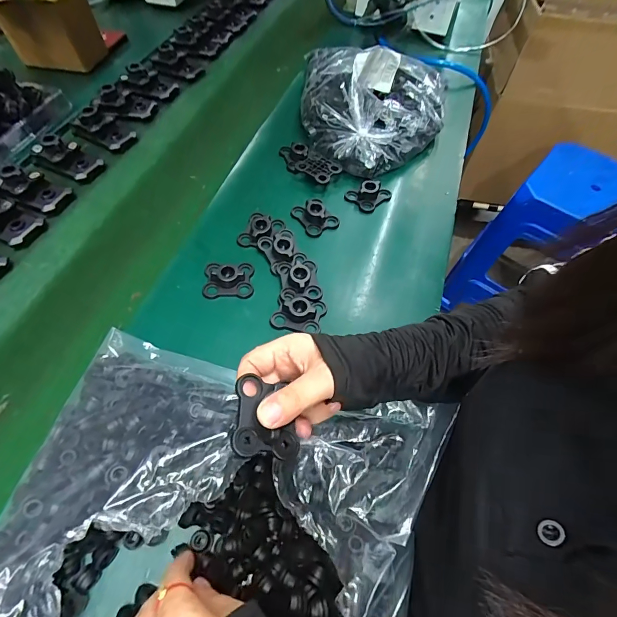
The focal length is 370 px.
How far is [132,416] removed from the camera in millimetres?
332

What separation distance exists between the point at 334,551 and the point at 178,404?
18.1 centimetres

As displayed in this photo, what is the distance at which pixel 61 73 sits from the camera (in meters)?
0.71

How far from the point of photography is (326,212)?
0.53 m

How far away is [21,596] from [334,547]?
0.22 metres

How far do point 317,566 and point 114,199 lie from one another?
1.708 ft

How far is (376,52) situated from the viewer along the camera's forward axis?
1.793 ft

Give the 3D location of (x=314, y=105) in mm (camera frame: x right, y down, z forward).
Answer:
(9, -311, 575)

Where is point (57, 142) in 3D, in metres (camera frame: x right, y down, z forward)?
(-0.366, -0.242, 0.548)

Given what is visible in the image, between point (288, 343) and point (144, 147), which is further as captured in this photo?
point (144, 147)

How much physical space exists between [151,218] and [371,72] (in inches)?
15.87

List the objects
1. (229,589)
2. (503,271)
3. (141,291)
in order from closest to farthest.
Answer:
(229,589), (141,291), (503,271)

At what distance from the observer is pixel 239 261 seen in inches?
18.80

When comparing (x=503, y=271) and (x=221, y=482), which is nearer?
(x=221, y=482)

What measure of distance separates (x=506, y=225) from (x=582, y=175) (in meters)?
0.22

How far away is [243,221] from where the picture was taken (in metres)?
0.52

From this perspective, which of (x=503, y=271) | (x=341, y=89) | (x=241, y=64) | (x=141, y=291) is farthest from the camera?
(x=503, y=271)

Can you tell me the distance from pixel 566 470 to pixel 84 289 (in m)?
0.50

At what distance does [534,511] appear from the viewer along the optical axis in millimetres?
191

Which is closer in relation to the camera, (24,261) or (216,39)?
(24,261)

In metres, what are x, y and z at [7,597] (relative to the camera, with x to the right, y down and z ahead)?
(-0.207, 0.198, 0.254)

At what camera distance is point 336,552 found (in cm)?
28.0

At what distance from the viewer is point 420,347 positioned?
306mm
